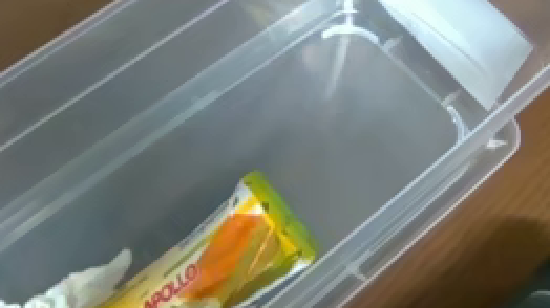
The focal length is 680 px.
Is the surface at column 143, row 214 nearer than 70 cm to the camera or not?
Yes
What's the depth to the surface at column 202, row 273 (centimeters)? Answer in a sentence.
The surface at column 202, row 273 is at a depth of 31.0 cm.
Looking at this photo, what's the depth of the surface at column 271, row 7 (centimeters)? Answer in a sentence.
The z-distance from the camera to the surface at column 271, row 7 is 34.7 cm.
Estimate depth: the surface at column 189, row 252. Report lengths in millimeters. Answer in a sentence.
The surface at column 189, row 252 has a depth from the camera of 310 mm.
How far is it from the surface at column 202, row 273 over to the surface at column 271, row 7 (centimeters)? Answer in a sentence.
Measured point to point, the surface at column 202, row 273 and the surface at column 271, row 7 are 13.7 cm apart.
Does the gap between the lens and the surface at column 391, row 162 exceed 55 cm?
No
